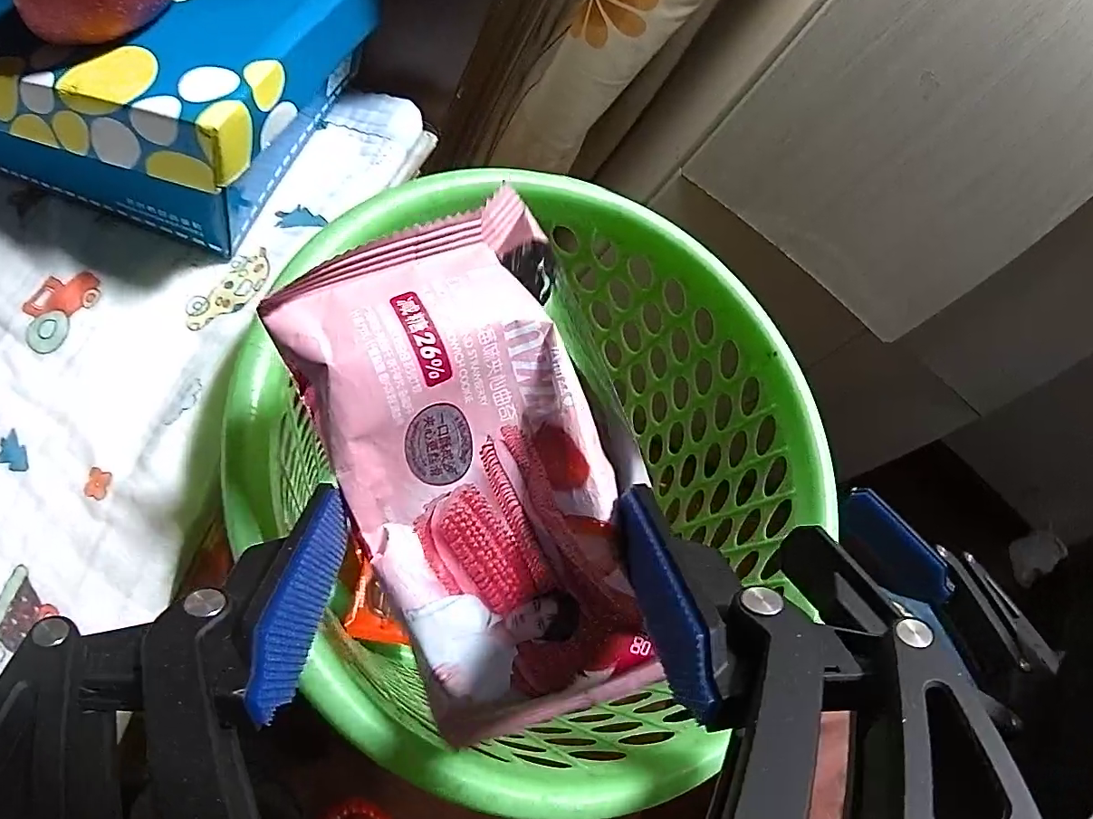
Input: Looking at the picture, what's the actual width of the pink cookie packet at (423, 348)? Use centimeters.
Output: 5.9 cm
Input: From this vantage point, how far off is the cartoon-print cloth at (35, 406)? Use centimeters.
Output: 17.5 cm
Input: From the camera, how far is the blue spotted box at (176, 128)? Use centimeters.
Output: 16.0 cm
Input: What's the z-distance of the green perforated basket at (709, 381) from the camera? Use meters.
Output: 0.299 m
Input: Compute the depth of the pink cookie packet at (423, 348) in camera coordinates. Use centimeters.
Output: 12.0 cm
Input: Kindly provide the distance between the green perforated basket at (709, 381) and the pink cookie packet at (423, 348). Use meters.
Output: 0.230 m
